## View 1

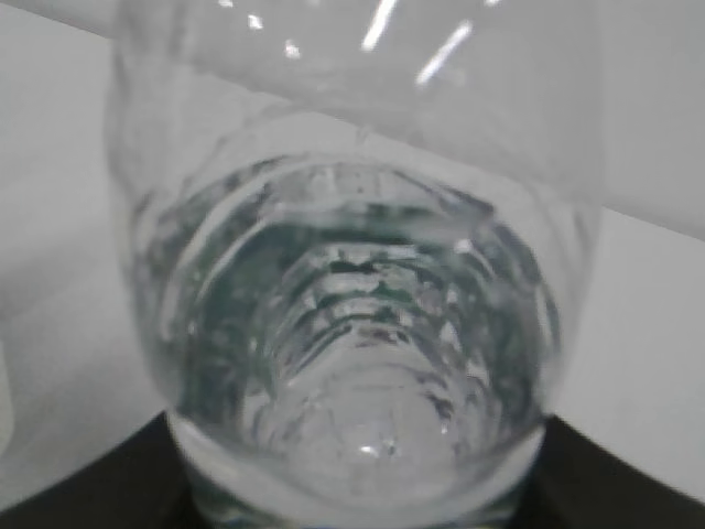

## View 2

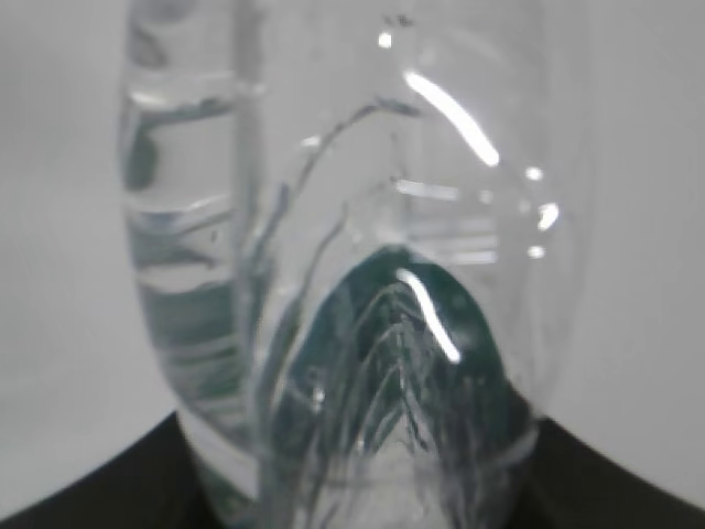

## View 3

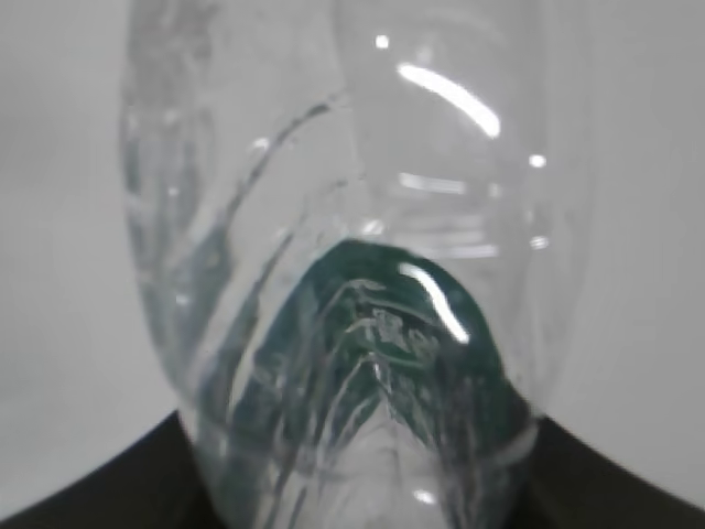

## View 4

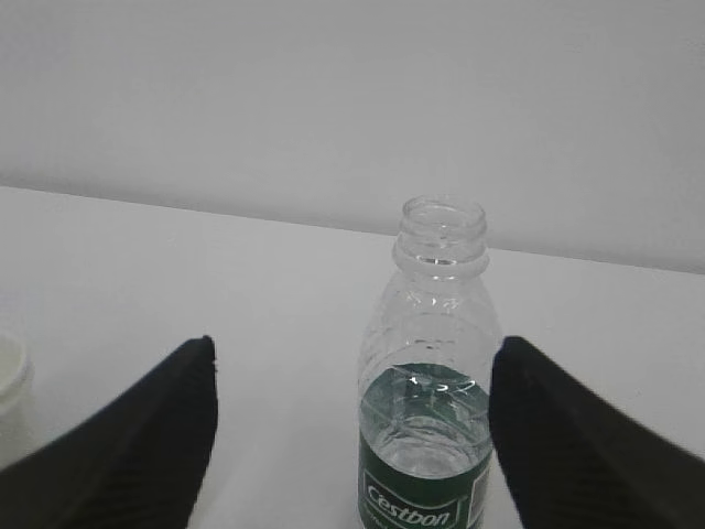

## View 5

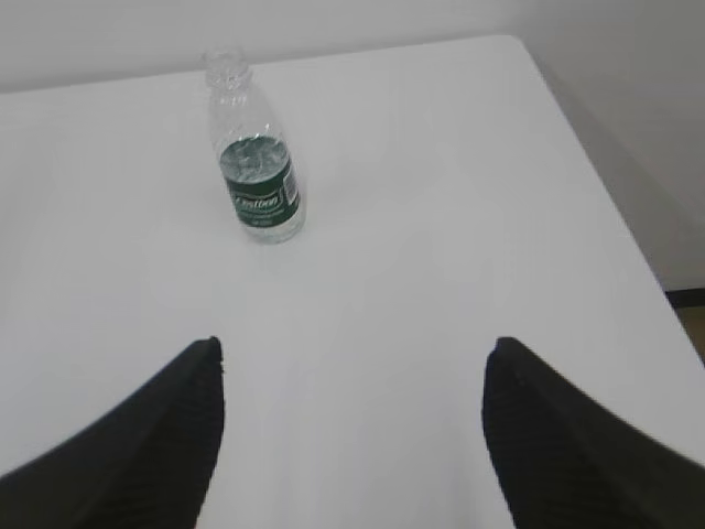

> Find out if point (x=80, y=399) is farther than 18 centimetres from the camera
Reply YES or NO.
YES
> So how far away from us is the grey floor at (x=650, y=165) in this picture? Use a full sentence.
The photo places the grey floor at (x=650, y=165) at a depth of 93.0 centimetres.
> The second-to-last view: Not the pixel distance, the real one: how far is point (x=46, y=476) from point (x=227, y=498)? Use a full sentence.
The segment joining point (x=46, y=476) and point (x=227, y=498) has a length of 23.2 centimetres.
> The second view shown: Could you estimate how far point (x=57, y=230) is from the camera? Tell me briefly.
Measured from the camera, point (x=57, y=230) is 26.2 centimetres away.
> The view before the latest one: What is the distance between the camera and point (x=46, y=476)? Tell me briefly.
Looking through the camera, point (x=46, y=476) is about 7.0 centimetres away.
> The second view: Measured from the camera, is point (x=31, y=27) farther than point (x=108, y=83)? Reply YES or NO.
NO
